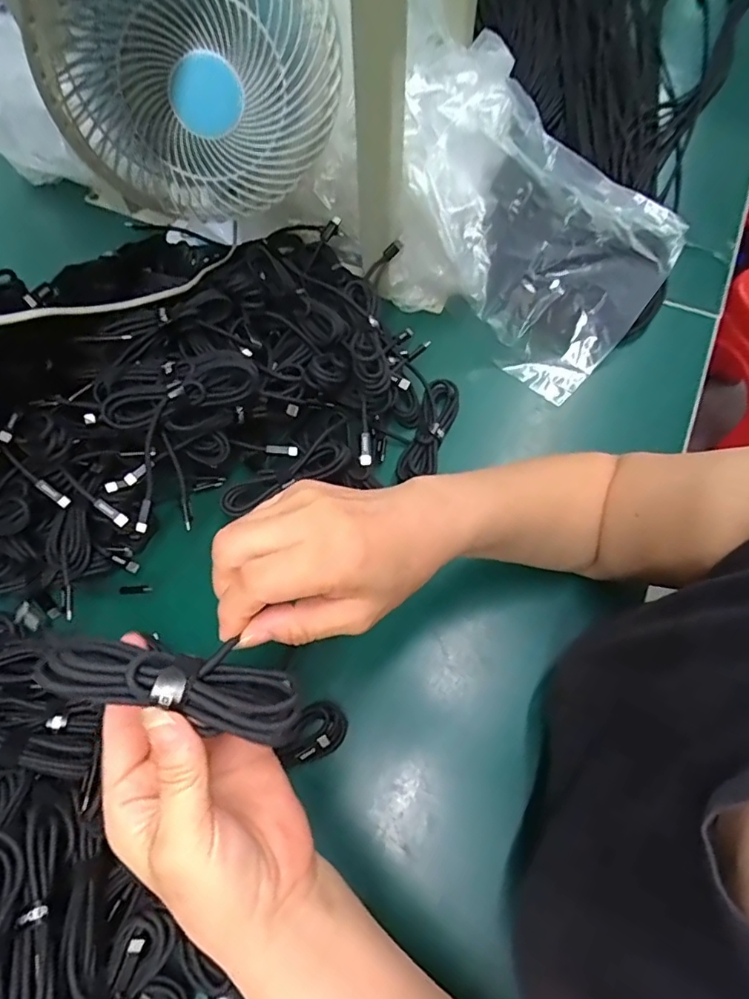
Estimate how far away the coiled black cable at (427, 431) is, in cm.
49.0
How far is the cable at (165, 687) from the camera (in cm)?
23.4
